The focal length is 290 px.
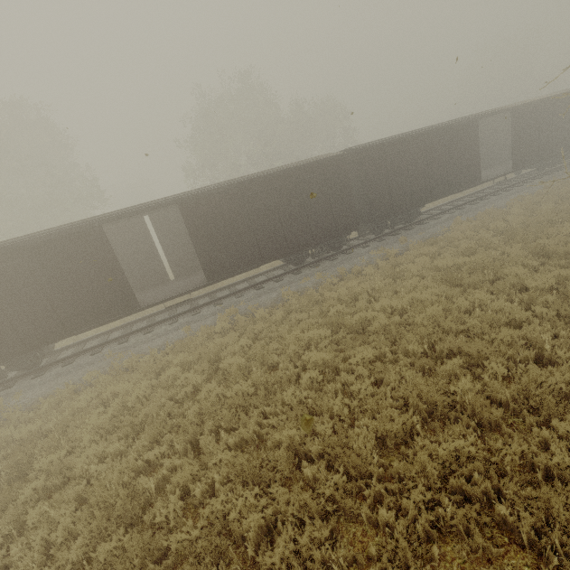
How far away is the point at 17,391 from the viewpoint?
10.6 meters

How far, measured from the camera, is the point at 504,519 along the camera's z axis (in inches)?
145

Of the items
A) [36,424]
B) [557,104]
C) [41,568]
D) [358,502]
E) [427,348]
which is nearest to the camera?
[358,502]

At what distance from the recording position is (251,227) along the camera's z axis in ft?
41.2

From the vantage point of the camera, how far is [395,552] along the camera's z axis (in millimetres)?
3807

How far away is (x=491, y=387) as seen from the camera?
5.50 metres

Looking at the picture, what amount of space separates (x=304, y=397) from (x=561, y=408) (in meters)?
4.61

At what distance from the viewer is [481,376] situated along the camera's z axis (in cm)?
604

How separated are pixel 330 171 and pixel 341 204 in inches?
63.6

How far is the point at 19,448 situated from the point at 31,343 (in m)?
4.65

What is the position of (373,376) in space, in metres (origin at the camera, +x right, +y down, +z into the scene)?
(2.05, 2.11, 6.68)

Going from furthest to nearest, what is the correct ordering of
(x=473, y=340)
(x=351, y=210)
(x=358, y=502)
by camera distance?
(x=351, y=210) → (x=473, y=340) → (x=358, y=502)

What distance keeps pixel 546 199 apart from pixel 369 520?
62.1 ft

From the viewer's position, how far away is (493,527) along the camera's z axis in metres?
3.77

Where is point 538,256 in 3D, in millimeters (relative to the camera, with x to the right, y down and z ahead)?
(8788, -1001, 9971)

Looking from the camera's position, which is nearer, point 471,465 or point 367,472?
point 471,465

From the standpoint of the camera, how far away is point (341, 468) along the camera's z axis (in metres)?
4.58

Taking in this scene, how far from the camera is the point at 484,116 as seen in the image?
1597cm

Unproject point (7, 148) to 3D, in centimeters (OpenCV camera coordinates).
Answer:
(-2112, -1039, 2216)

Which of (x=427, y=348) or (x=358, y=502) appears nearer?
(x=358, y=502)

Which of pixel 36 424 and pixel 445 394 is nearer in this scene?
pixel 445 394
